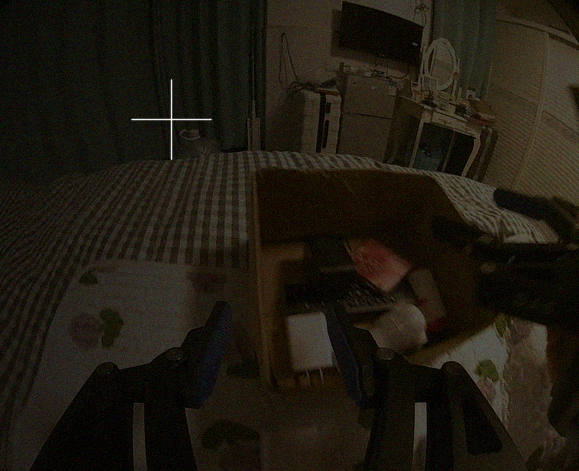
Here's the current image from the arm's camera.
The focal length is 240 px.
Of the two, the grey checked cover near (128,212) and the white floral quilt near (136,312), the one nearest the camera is the white floral quilt.
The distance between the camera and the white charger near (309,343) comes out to 20.4 cm.
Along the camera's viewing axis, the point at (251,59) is 157.3 cm out.
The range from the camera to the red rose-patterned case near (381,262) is 27.0 cm.
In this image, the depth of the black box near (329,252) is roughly 23.9 cm.
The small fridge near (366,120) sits 156.3 cm from the camera.
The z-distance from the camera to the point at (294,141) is 180.7 cm.
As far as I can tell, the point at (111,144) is 106.1 cm from the camera.
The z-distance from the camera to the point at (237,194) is 34.7 cm.
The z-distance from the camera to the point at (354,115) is 152.9 cm.
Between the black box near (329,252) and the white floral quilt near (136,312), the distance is 21.1 cm.
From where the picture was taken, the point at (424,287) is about 24.8 cm away.
